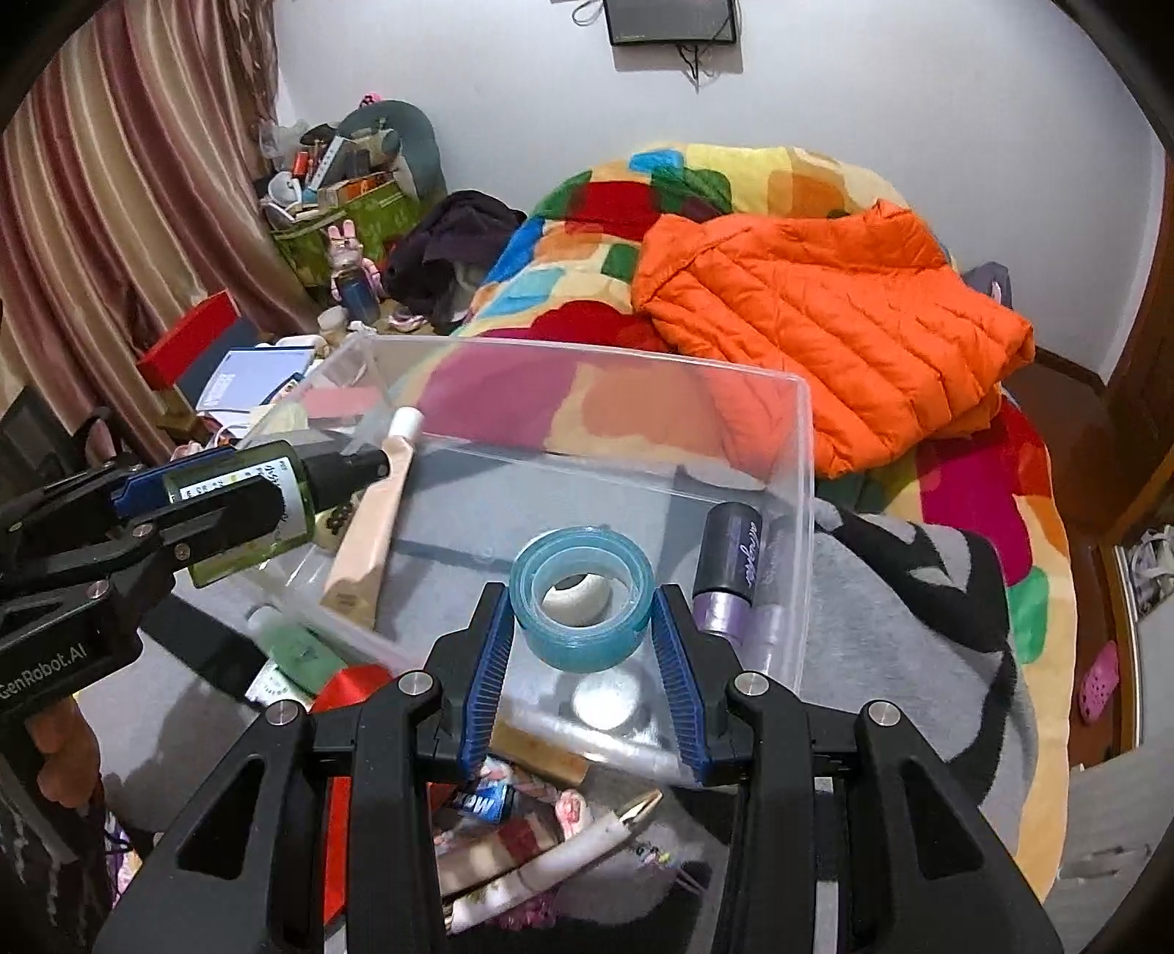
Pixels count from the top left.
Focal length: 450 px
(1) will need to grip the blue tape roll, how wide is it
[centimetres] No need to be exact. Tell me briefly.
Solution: The blue tape roll has a width of 4 cm.
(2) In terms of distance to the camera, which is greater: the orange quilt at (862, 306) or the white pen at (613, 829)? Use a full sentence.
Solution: Comparing the white pen at (613, 829) and the orange quilt, the more distant object is the orange quilt.
